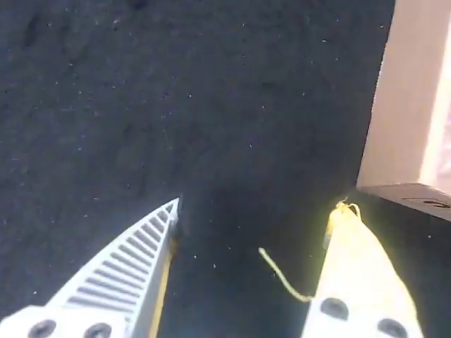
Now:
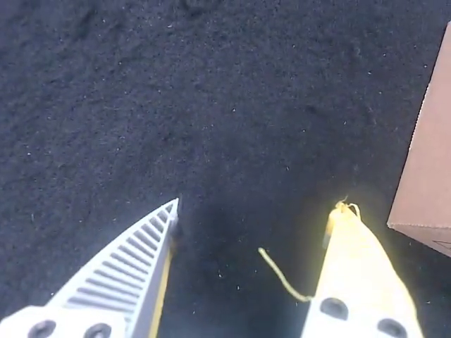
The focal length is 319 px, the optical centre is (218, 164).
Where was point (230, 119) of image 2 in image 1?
[188, 105]
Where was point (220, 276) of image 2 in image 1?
[195, 257]
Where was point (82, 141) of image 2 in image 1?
[43, 145]
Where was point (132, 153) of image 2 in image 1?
[94, 151]
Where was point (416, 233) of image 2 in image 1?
[383, 192]
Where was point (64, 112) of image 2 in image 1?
[22, 119]
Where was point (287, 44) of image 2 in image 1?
[236, 23]
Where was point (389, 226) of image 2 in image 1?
[358, 189]
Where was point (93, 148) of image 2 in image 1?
[55, 151]
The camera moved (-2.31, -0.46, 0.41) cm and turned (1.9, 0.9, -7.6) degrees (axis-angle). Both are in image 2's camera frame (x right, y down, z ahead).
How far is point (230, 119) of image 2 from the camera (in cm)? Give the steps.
Match in image 1: (188, 105)
Lens distortion: small
With the camera's turn undone = (188, 105) rotated by (-1.9, -0.9, 7.6) degrees = (190, 112)
Parallax in x = 190 - 230 = -40 px
Pixels from centre = 190 - 218 = -28 px
Depth = (focal length · move right - pixels from centre · move ahead) / parallax = (319 · (-2.31) - (-28) · 0.41) / (-40) = (-736.89 - (-11.48)) / (-40) = -725.41 / (-40) = 18.1 cm
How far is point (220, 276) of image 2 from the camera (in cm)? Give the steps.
Match in image 1: (195, 257)
Lens distortion: small
With the camera's turn undone = (195, 257) rotated by (-1.9, -0.9, 7.6) degrees = (177, 264)
Parallax in x = 177 - 220 = -43 px
Pixels from centre = 177 - 218 = -41 px
Depth = (focal length · move right - pixels from centre · move ahead) / parallax = (319 · (-2.31) - (-41) · 0.41) / (-43) = (-736.89 - (-16.81)) / (-43) = -720.08 / (-43) = 16.7 cm
